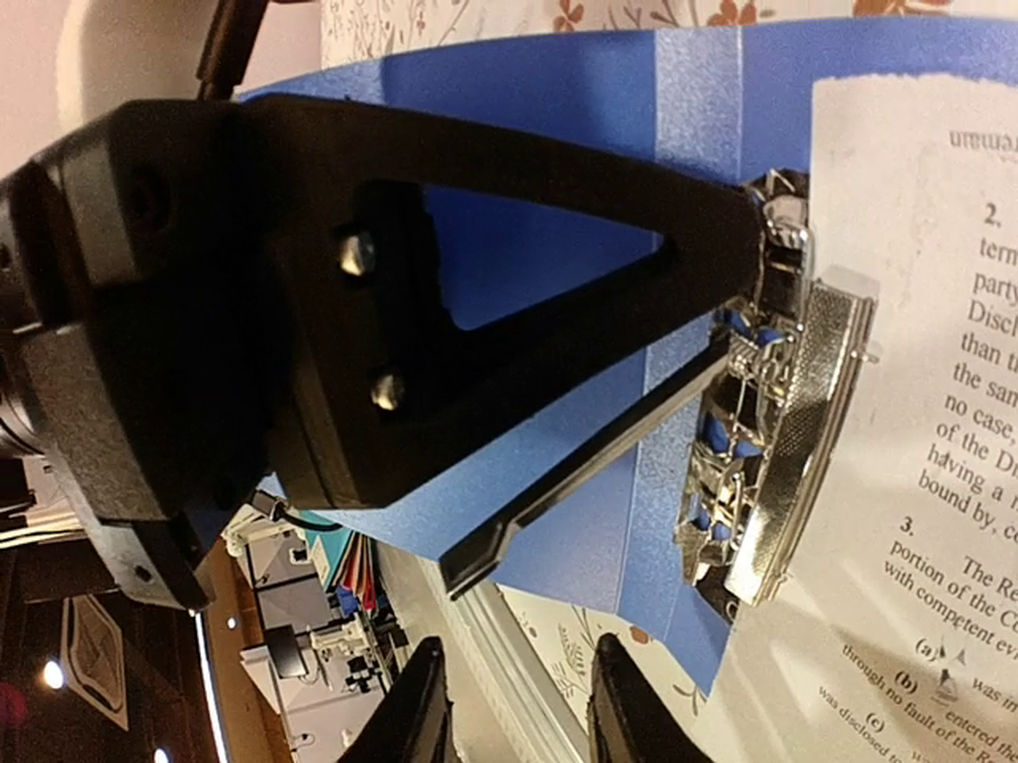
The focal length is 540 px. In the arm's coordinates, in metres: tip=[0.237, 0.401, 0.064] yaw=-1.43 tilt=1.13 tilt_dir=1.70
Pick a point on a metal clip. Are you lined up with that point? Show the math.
Metal clip: at (780, 431)
Going straight down, the gripper lands at: (721, 563)
Error right in the image: about 0.010 m
Error up in the image: about 0.040 m
Image right, in the arm's axes = (cos(yaw), sin(yaw)) = (cos(-1.43), sin(-1.43)) = (0.140, -0.990)
Image up, in the arm's axes = (-sin(yaw), cos(yaw)) = (0.990, 0.140)
Move = error right * image right + error up * image up = 0.010 * (0.140, -0.990) + 0.040 * (0.990, 0.140) = (0.041, -0.004) m
Goal = tip + move = (0.237, 0.401) + (0.041, -0.004) = (0.278, 0.397) m
Distance to move = sqrt(0.041^2 + (-0.004)^2) = 0.041 m
Lined up (within 0.02 m)? 0.041 >= 0.02, so no
